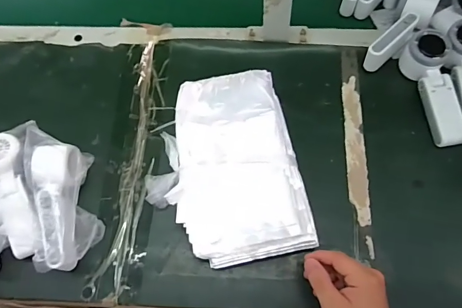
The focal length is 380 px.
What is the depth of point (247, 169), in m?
0.480
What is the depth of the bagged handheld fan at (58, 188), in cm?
49.4
